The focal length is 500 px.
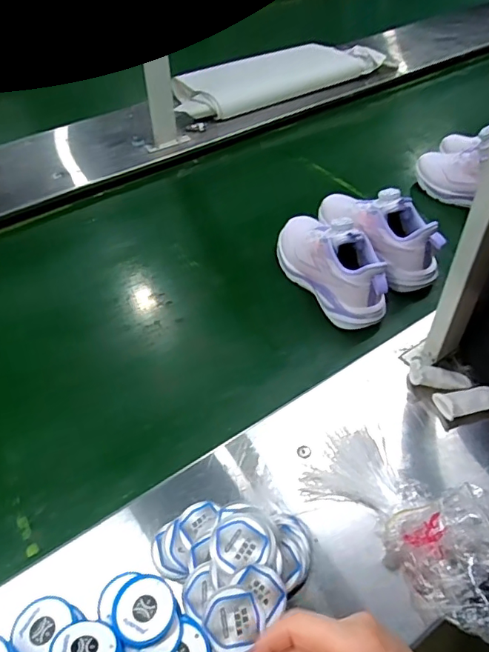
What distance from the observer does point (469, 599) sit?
39.0 cm

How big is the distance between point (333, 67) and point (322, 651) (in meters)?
1.141

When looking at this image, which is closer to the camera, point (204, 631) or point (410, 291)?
point (204, 631)

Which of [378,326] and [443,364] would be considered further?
[378,326]

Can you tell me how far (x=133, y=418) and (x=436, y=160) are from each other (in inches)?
26.61

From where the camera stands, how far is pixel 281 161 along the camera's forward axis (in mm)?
946

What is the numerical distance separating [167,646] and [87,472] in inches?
8.08

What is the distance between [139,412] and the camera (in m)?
0.582

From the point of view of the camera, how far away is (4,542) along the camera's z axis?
0.475 meters

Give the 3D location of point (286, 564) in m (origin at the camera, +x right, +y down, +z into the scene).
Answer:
(0.035, 0.200, 0.417)

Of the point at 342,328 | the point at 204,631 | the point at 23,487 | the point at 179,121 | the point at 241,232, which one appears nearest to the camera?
the point at 204,631

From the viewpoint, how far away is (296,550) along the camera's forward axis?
42.6 cm

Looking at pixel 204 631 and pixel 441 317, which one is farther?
pixel 441 317

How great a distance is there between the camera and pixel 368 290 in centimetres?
60.3

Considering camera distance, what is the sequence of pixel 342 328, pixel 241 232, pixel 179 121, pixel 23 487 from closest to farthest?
pixel 23 487 < pixel 342 328 < pixel 241 232 < pixel 179 121

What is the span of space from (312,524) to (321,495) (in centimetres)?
13.5

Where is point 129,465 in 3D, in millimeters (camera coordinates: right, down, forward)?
(-125, 151, 538)

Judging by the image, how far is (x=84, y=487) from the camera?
0.519 meters

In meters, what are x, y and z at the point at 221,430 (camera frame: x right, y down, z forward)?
(-0.026, 0.119, 0.566)

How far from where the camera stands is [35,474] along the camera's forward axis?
0.521 meters

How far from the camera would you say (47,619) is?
0.391 metres

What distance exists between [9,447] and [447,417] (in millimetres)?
471

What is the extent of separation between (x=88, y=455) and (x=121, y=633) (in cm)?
19.8
